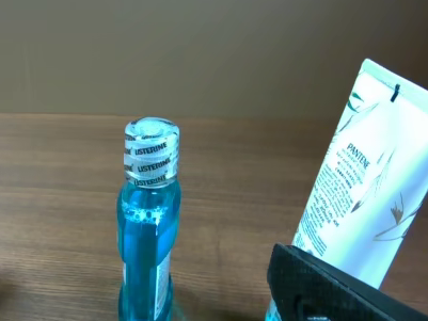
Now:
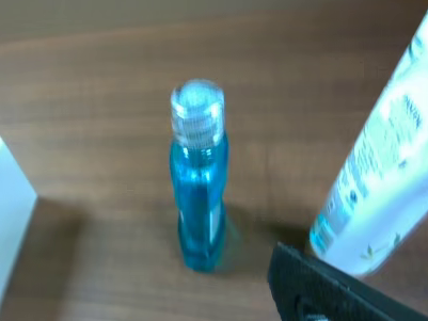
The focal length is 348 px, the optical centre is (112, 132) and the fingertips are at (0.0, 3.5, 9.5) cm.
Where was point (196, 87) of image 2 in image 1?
[152, 121]
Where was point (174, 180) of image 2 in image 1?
[120, 222]
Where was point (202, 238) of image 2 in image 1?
[145, 309]
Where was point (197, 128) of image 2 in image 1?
[150, 159]
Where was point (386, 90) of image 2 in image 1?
[331, 144]
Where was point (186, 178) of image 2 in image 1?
[133, 218]
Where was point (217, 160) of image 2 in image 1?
[167, 204]
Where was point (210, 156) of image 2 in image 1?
[161, 196]
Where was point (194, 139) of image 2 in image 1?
[145, 171]
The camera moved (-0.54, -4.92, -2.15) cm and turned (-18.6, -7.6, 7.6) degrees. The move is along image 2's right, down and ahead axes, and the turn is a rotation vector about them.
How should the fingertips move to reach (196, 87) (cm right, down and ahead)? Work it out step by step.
Same point in image 1: (152, 121)
Lens distortion: small
Without the rotation = (152, 121) rotated by (18.6, 7.6, -7.6) degrees = (195, -8)
Disparity in y = -8 - 87 = -95 px
Pixels from centre = -8 - 132 = -140 px
Depth = (focal length * move down - pixels from centre * move ahead) / disparity = (348 * (-4.92) - (-140) * (-2.15)) / (-95) = (-1712.16 - 301) / (-95) = -2013.16 / (-95) = 21.2 cm
Right of the camera = (x - centre x) * depth / focal length = (196 - 112) * 21.2 / 348 = 5.1 cm
Down from the camera = (y - centre y) * depth / focal length = (87 - 132) * 21.2 / 348 = -2.7 cm
From the fingertips = (right, down, depth) - fingertips = (5.1, -2.7, 21.2) - (0.0, 3.5, 9.5) = (5.1, -6.2, 11.7) cm
Would closing now pinch that exact spot? no
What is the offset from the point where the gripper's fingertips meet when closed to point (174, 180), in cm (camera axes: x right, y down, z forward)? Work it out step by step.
Same point in image 1: (120, 222)
Lens distortion: small
Without the rotation = (120, 222) rotated by (18.6, 7.6, -7.6) degrees = (170, 103)
Disparity in y = 103 - 180 = -77 px
Pixels from centre = 103 - 132 = -29 px
Depth = (focal length * move down - pixels from centre * move ahead) / disparity = (348 * (-4.92) - (-29) * (-2.15)) / (-77) = (-1712.16 - 62.35) / (-77) = -1774.51 / (-77) = 23.0 cm
Right of the camera = (x - centre x) * depth / focal length = (174 - 112) * 23.0 / 348 = 4.1 cm
Down from the camera = (y - centre y) * depth / focal length = (180 - 132) * 23.0 / 348 = 3.2 cm
From the fingertips = (right, down, depth) - fingertips = (4.1, 3.2, 23.0) - (0.0, 3.5, 9.5) = (4.1, -0.3, 13.5) cm
Would closing now pinch that exact spot? no
